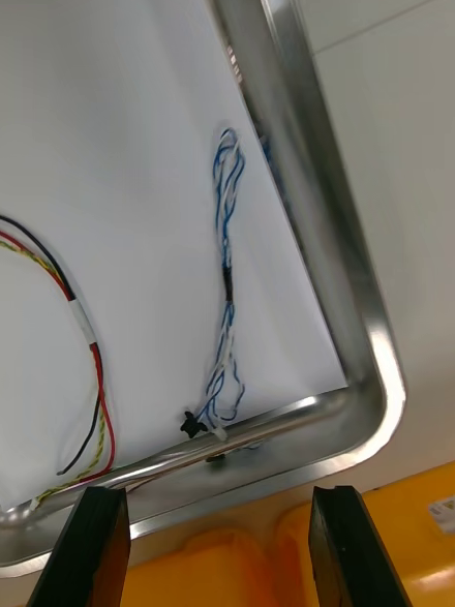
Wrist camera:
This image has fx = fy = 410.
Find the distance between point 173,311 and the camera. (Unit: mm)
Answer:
205
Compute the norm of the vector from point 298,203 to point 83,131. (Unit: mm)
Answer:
101
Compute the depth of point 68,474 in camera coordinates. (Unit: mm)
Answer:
233
